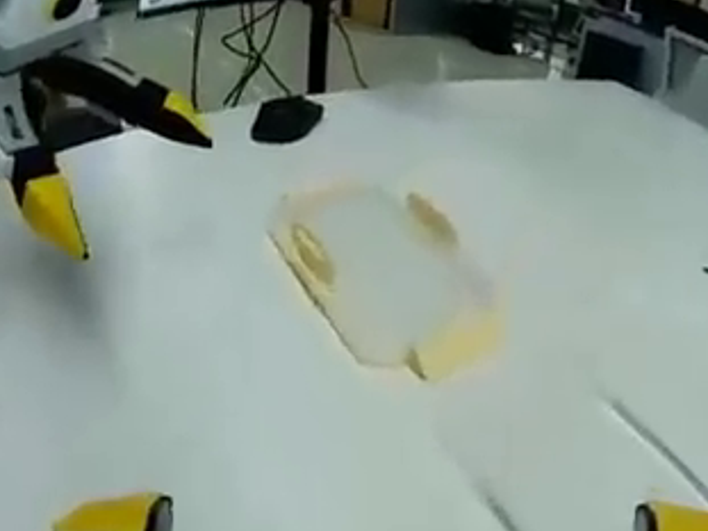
[request] What's farther from the viewpoint: point (390,101) or the stand near (319,33)? Tell me briefly.
[reply] The stand near (319,33) lies farther out.
[request] i need the depth for point (363,283)
Tell me briefly.
[reply] Roughly 32.7cm.
[request] What's the length of the vector from point (308,222) to the stand near (319,33)? Tell me briefly.
[reply] My estimate is 61.1cm.
[request] Straight-line distance, point (556,502) to point (390,101)? Tell me briefly.
[reply] I get 55.0cm.
[request] From the viewpoint of this shot, is point (556,502) under 15cm away?
[reply] Nope.
[request] How far is point (226,397) from where the picture was taken? Tell me briefly.
[reply] Roughly 24.8cm.
[request] how far away is point (602,244) from the camera in this shot
Tell me briefly.
[reply] Estimated at 38.3cm.
[request] From where this photo was taken, how far away is point (704,418)? Tell me briefly.
[reply] The depth is 23.5cm.
